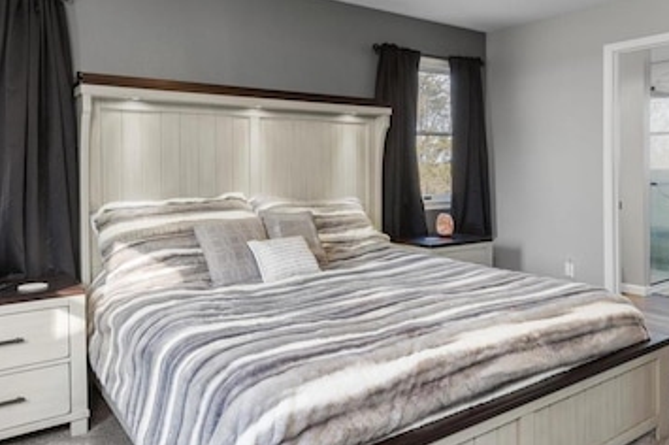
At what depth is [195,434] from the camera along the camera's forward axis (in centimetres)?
168

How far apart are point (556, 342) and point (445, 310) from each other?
0.43 m

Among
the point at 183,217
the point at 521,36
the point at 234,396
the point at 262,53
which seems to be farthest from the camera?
the point at 521,36

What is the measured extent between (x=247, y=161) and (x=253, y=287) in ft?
3.73

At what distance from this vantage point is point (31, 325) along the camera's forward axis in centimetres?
263

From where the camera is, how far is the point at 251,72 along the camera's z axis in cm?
377

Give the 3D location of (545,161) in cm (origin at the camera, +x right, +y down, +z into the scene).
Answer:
(186, -55, 476)

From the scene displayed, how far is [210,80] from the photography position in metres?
3.61

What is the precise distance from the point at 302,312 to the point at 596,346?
118cm

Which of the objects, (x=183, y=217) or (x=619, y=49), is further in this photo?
(x=619, y=49)

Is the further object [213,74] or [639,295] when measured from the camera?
[639,295]

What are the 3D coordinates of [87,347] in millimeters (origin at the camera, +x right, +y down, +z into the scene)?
(-1196, 597, 2832)

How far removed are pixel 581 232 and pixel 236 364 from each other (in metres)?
3.71

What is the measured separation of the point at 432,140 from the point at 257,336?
3367 mm

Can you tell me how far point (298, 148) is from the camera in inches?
150

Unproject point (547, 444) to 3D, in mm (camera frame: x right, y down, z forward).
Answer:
(785, 803, 2082)

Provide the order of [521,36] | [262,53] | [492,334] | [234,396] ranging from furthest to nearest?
[521,36] > [262,53] > [492,334] > [234,396]

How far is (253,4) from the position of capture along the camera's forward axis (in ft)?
12.2

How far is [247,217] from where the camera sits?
3.21 metres

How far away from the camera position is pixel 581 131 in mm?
4453

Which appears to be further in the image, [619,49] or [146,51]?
[619,49]

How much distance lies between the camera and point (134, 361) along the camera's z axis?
2.18 metres

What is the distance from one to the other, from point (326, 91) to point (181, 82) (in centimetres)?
117
